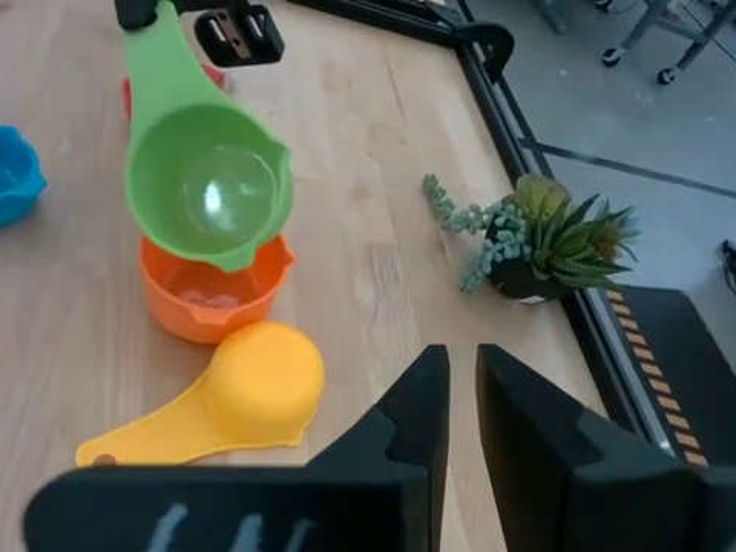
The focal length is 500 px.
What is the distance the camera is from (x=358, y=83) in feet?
1.809

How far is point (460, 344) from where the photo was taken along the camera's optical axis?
0.385 metres

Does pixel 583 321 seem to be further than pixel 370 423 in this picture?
Yes

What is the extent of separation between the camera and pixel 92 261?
1.083 feet

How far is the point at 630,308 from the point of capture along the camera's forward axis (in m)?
1.792

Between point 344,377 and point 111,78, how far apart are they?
1.051 feet

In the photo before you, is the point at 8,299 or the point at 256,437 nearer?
the point at 256,437

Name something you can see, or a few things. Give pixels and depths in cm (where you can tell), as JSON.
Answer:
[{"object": "orange cup", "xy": [210, 299]}, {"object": "yellow cup", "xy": [270, 373], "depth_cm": 28.0}]

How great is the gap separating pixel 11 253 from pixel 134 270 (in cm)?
6.7

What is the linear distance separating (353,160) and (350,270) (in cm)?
13.1

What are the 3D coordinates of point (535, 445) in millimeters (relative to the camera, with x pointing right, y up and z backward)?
(23, -23, -66)

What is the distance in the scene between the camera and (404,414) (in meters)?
0.070

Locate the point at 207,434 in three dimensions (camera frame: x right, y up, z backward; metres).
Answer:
(-0.088, -0.088, -0.283)

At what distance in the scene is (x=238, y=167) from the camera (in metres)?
0.261

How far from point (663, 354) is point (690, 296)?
18.40 inches

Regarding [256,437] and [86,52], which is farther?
[86,52]

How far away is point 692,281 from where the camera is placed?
206.3cm

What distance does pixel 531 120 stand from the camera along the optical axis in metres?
2.423
